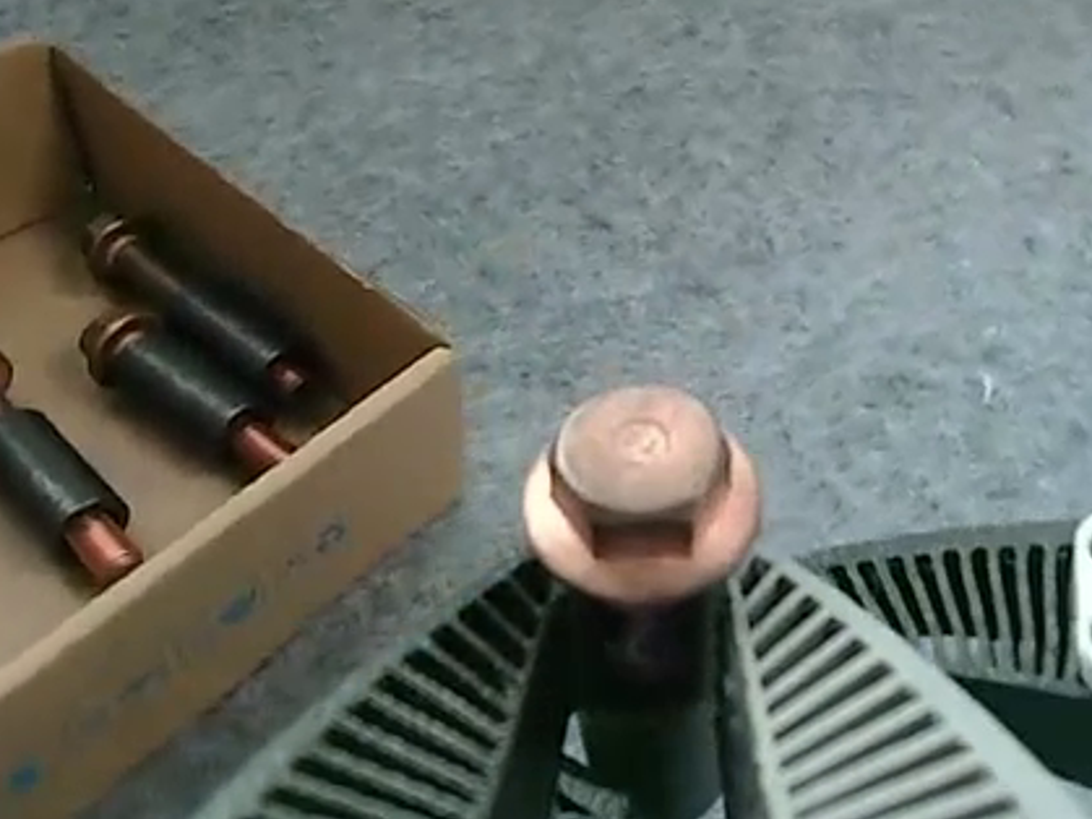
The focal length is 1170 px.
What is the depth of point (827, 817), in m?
0.086
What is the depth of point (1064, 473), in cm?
30.8
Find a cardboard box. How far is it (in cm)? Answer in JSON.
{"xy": [11, 689], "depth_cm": 18.7}
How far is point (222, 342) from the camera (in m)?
0.281
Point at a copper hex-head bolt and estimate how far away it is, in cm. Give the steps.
Position in the image: (642, 499)
Endpoints: (582, 591), (709, 412)
Span in pixels = √((709 - 582)² + (591 - 412)²) = 219 px
Real span ≈ 2.0 cm
Depth = focal length · real span / span in pixels = 1170 · 2.0 / 219 = 10.7 cm
